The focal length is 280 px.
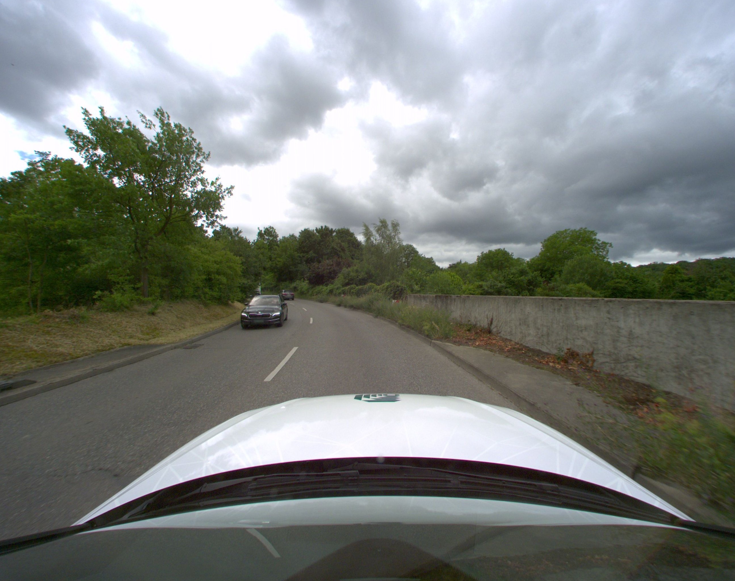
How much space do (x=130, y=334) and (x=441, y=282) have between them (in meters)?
34.3

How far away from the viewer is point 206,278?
17.2m

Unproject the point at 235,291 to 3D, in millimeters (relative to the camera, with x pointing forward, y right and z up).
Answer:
(20988, -9928, -47)

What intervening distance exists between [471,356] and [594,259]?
2053 inches

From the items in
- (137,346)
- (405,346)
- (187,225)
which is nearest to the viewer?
(405,346)

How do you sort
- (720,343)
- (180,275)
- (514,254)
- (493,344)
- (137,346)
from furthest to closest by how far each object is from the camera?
(514,254) → (180,275) → (137,346) → (493,344) → (720,343)

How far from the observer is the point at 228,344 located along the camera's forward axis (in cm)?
866

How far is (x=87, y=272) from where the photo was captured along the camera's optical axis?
16079 millimetres

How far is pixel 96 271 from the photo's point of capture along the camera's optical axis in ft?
46.7

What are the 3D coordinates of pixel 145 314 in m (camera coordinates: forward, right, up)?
(10.91, -8.61, -0.91)

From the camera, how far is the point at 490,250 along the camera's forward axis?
251ft

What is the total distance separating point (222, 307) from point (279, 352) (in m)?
13.9

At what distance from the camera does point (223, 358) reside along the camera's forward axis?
22.3 ft

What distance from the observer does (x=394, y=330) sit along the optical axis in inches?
416

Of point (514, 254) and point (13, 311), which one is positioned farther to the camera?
point (514, 254)

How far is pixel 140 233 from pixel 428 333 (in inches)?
464

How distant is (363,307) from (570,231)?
204 feet

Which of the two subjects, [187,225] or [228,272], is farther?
[228,272]

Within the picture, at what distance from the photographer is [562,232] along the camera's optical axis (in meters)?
61.5

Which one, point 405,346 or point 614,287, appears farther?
point 614,287

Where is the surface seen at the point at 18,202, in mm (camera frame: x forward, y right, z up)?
(7037, -8655, 2150)

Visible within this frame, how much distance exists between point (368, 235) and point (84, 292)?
29227 millimetres

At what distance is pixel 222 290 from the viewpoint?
18908 millimetres
